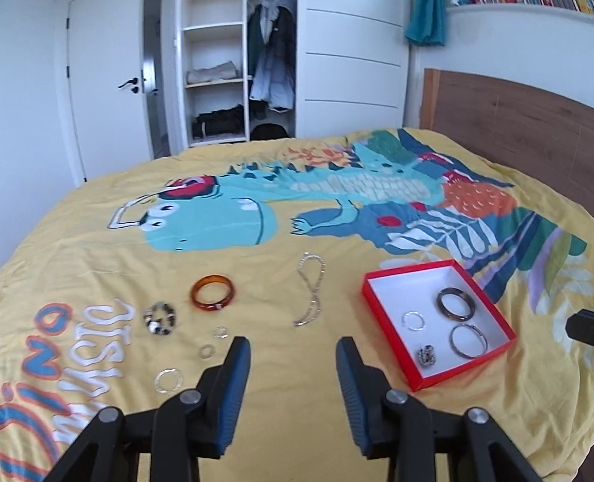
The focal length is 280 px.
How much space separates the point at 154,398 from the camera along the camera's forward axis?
28.1cm

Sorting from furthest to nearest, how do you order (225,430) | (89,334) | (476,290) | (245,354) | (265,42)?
(265,42) → (476,290) → (89,334) → (245,354) → (225,430)

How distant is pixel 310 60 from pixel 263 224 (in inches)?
49.82

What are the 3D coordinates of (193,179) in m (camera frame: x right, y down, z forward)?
(-0.340, -0.210, 0.877)

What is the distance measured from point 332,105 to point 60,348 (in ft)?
5.57

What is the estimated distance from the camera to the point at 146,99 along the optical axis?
1.49m

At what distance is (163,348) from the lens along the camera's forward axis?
35.6 cm

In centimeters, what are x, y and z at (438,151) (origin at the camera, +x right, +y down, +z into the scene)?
(56.7, -37.6, 99.5)

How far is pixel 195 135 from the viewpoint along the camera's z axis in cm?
162.5

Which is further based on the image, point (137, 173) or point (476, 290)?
point (137, 173)

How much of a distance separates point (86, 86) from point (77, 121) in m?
0.33

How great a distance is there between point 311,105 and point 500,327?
1523 mm

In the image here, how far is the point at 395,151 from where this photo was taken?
1.10 m

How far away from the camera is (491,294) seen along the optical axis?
444 millimetres

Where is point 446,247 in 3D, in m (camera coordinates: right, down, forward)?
(0.340, 0.007, 0.575)

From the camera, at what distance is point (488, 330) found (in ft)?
1.23

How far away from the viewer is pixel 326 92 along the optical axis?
59.26 inches

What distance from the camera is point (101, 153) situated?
1711 mm

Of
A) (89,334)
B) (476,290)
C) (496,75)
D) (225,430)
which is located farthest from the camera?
(496,75)

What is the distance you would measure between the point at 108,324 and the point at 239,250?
0.948ft

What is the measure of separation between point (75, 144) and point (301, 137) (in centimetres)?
185.7

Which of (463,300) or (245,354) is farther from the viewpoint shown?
(463,300)

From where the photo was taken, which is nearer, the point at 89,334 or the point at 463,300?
the point at 89,334
